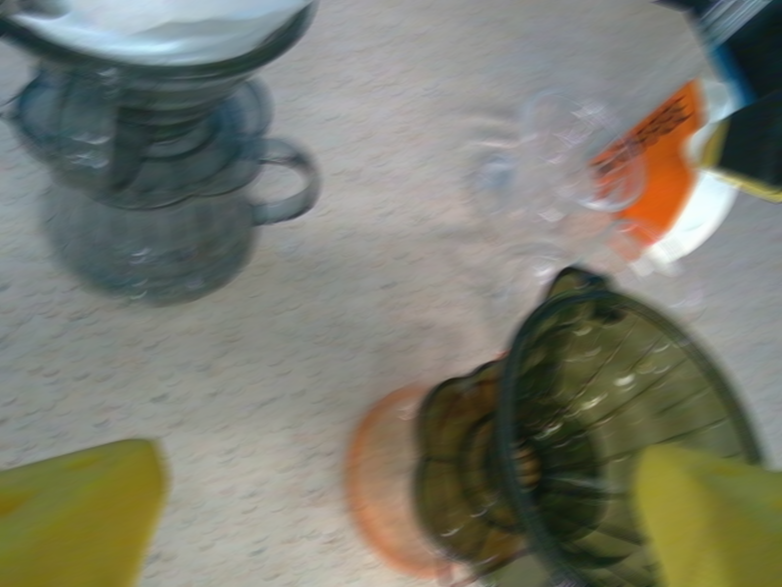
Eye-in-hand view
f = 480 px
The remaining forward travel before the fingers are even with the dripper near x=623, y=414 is 8.1 centimetres.
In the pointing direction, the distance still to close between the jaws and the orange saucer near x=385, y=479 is 12.8 centimetres.
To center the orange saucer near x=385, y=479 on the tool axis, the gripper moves 0.7 centimetres to the left and 14.8 centimetres down.
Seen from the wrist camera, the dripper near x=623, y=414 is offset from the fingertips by 9.1 centimetres to the right.
